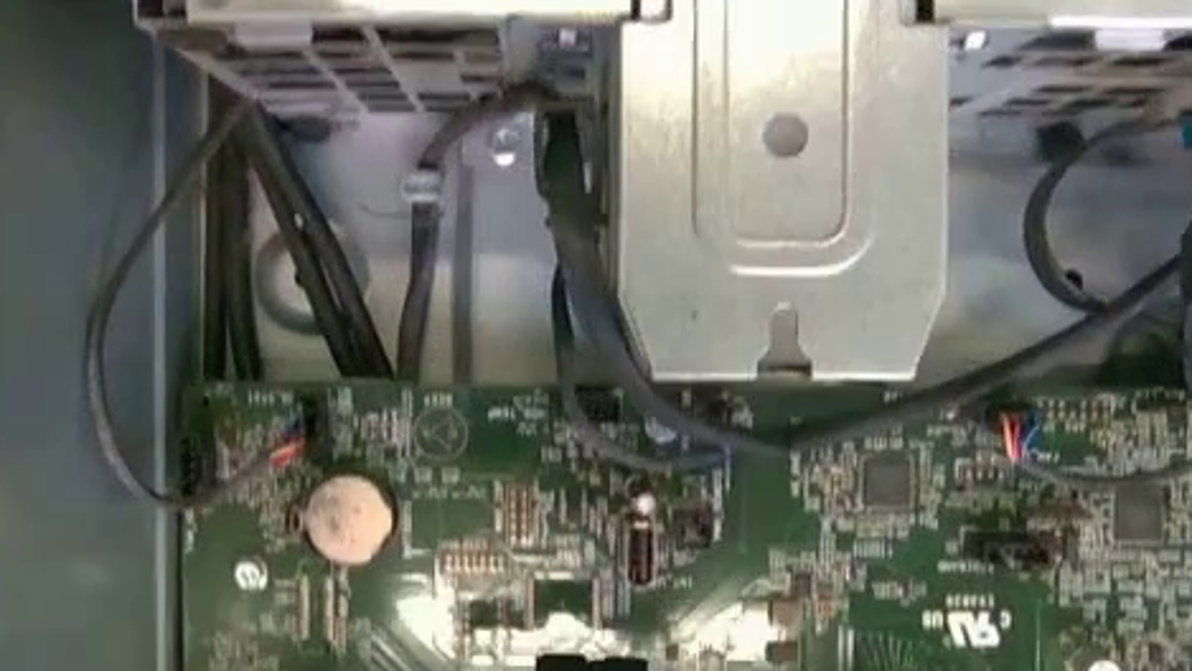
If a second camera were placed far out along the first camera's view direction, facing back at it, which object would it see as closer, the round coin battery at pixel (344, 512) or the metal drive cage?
the round coin battery
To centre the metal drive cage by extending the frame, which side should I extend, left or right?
right
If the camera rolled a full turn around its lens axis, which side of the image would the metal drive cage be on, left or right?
right
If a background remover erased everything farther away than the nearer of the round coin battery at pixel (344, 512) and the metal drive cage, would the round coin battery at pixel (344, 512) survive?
no
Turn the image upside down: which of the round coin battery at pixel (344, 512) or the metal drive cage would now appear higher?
the round coin battery
